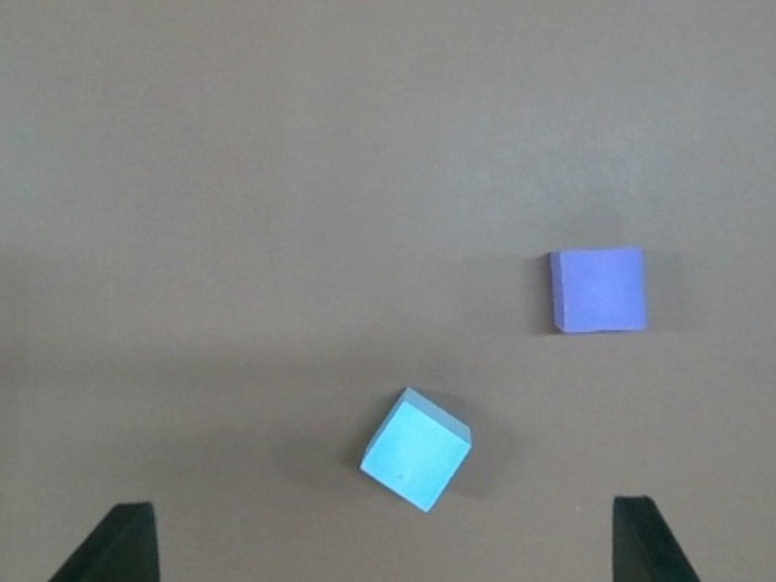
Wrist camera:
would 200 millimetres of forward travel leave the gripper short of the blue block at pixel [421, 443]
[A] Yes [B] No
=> A
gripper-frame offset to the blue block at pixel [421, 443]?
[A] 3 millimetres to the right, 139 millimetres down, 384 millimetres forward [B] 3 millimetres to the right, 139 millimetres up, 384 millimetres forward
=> A
